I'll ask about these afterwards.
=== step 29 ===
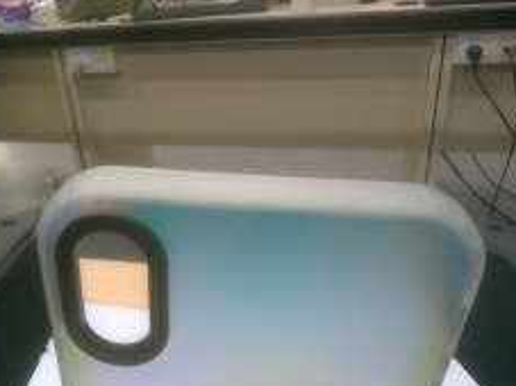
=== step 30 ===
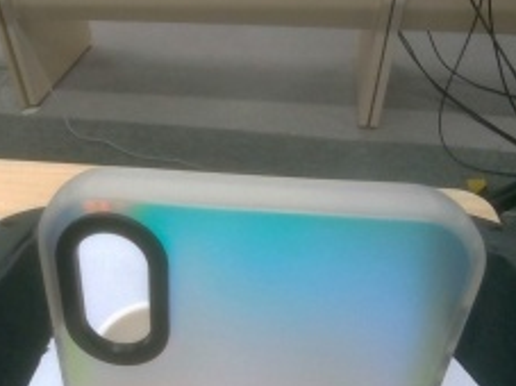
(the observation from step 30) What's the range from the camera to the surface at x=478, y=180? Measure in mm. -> 1472 millimeters.
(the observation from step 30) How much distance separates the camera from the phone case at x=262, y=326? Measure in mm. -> 78 millimeters.
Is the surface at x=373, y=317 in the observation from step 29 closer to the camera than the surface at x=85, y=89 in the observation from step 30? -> Yep.
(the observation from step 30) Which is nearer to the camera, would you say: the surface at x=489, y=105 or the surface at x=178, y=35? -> The surface at x=489, y=105.
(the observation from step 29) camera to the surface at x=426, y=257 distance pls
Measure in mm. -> 76 millimeters.
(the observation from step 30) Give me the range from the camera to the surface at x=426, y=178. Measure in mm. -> 1499 millimeters.
